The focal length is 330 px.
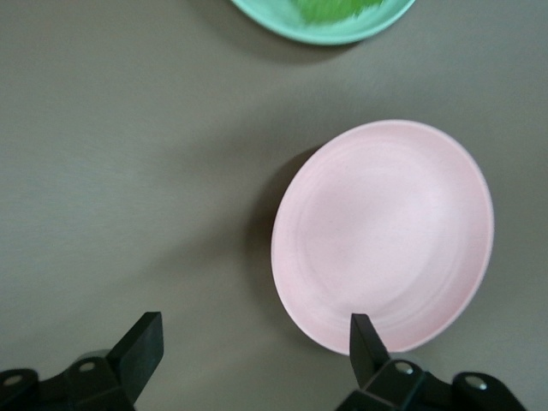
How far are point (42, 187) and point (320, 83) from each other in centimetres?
22.4

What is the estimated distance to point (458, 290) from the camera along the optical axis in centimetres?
30.5

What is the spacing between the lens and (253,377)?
0.939 feet

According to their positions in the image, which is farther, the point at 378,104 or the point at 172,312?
the point at 378,104

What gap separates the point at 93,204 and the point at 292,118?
6.51 inches

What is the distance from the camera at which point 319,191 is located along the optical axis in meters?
0.278

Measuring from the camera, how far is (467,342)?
13.20 inches

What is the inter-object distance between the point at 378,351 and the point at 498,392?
3.6 cm

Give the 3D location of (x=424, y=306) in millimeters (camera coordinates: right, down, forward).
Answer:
(138, 91, 308)

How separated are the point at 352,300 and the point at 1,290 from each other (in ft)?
0.896

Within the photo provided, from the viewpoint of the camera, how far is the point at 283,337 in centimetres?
28.9

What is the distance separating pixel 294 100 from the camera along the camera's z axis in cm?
26.8

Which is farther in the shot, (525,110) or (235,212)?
(525,110)

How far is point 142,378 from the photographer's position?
0.432 ft

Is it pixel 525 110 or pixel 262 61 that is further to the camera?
pixel 525 110

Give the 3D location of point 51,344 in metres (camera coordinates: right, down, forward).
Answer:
(-0.169, 0.102, 0.246)

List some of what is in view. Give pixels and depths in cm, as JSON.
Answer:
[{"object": "pale pink plate", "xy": [385, 235], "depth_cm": 29.8}]

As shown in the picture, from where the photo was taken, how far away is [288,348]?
291 mm
